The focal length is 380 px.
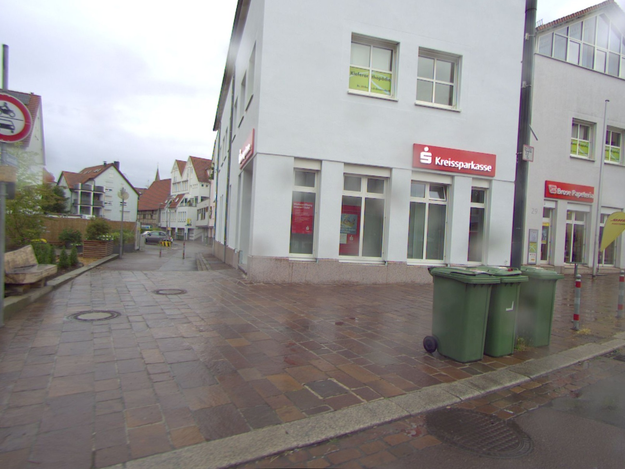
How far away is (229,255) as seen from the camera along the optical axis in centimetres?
1453

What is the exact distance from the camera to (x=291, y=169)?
10.6 metres

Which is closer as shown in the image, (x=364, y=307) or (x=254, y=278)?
(x=254, y=278)

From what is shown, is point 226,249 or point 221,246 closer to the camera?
point 226,249

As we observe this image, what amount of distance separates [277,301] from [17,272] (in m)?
5.68

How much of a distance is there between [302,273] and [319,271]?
50 centimetres

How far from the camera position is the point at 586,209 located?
17.5 meters

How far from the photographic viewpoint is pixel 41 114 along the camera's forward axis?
16.8 ft

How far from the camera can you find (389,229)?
11212 millimetres

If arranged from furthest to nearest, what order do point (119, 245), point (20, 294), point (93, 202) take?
point (93, 202) → point (119, 245) → point (20, 294)

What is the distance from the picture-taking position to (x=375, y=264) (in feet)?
36.3

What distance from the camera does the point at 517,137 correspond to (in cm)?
528

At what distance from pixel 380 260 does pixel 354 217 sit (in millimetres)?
1449

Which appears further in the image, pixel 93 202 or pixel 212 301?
pixel 93 202

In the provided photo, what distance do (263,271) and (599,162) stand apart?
1408 cm

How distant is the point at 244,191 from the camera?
1268cm

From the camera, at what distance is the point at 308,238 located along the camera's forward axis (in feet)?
36.5

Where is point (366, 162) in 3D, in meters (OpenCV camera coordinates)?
(1.51, -1.95, 10.92)

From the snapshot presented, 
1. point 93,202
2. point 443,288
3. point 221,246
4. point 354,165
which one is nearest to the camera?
point 443,288

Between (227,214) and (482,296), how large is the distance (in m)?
13.9

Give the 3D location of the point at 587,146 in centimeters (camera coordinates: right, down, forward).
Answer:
(1224, -377, 1757)

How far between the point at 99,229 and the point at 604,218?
71.3ft

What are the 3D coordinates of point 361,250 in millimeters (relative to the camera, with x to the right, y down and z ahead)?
(1440, 452, 11550)
